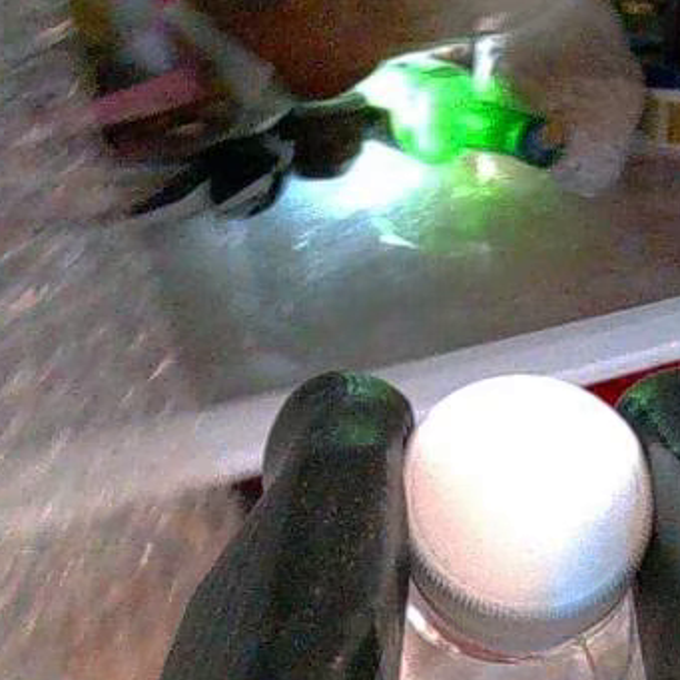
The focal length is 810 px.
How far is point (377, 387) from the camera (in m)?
0.091
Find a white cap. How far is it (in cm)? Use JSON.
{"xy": [527, 479], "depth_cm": 8.0}
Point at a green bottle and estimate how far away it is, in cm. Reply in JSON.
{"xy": [443, 110], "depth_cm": 52.6}
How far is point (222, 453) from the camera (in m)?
0.222
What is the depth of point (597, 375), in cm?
30.4
